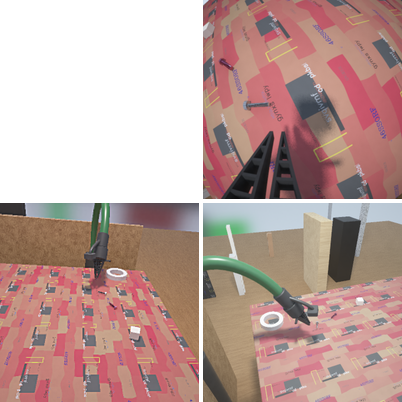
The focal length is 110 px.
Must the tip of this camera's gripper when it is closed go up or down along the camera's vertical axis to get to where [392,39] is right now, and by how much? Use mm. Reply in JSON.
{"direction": "up", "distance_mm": 149}

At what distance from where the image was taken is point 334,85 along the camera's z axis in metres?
0.147

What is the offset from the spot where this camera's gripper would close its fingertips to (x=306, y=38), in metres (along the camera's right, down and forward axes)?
(0.029, -0.131, 0.074)

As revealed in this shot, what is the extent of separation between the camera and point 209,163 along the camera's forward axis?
0.490ft

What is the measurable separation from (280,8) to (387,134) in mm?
315

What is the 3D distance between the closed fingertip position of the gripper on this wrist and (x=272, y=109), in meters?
0.067

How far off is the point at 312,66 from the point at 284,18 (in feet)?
0.410

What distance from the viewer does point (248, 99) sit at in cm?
15.8

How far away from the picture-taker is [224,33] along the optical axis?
194 millimetres

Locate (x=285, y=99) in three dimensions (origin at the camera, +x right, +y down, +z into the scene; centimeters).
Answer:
(-2.4, -0.1, 15.1)

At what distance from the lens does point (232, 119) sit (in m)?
0.156

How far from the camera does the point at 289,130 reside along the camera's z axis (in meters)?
0.144

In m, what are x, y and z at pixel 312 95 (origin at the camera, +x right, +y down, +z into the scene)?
(0.014, -0.006, 0.148)

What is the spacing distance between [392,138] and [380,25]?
8.59 inches

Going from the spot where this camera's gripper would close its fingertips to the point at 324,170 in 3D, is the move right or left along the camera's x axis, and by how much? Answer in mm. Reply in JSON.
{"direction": "right", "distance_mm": 52}

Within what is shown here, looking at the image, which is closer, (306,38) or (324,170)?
(324,170)

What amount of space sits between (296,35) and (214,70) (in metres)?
0.183

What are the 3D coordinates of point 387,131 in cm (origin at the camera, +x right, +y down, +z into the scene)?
(12.8, 4.8, 12.8)

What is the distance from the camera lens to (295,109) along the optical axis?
14.8 centimetres

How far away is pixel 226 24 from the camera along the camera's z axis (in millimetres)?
200

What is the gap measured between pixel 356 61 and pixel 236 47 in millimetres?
222

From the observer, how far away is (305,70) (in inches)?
6.08

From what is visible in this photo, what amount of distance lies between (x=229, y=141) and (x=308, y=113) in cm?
14.5
